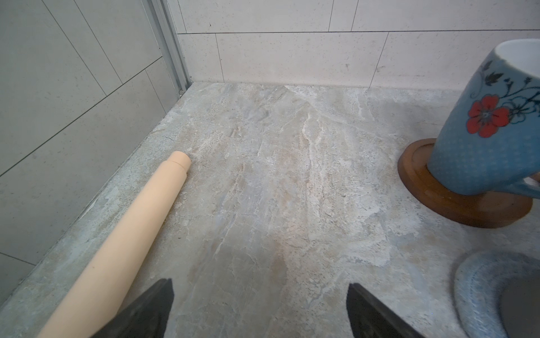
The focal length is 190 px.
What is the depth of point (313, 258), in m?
0.170
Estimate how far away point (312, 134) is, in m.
0.276
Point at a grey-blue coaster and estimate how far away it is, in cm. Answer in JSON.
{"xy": [484, 273], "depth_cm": 14.9}
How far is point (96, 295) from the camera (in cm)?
13.3
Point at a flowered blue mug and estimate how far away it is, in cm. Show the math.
Location: (486, 149)
Endpoints: (483, 62), (483, 192)
Span in the image = 192 - 62 = 130 px
True span ≈ 10.5 cm
Distance = focal length · true span / span in the image = 190 · 10.5 / 130 = 15.3 cm
